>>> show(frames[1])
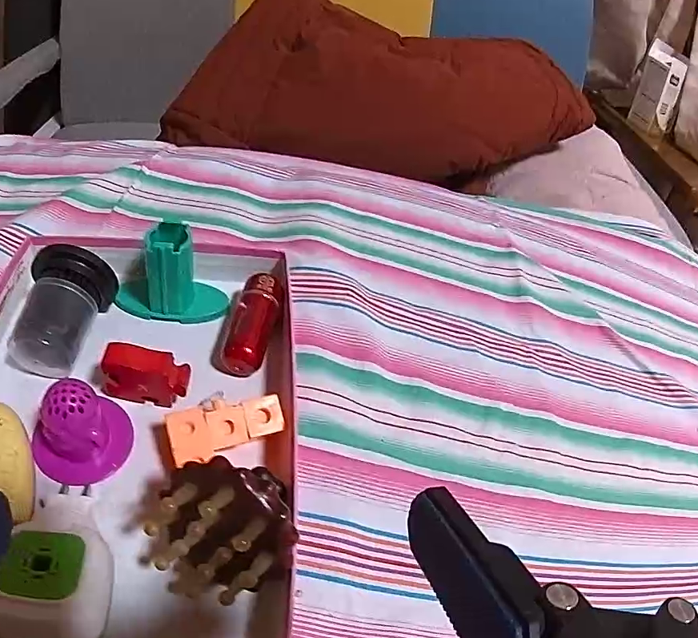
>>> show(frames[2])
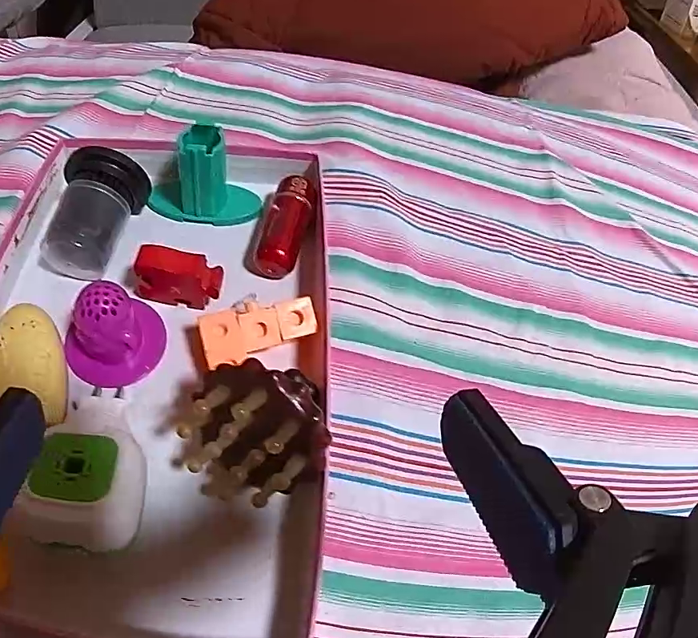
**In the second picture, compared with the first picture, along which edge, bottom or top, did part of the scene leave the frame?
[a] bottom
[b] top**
b

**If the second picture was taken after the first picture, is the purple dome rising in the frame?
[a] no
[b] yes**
b

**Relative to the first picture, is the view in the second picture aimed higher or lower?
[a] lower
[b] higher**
a

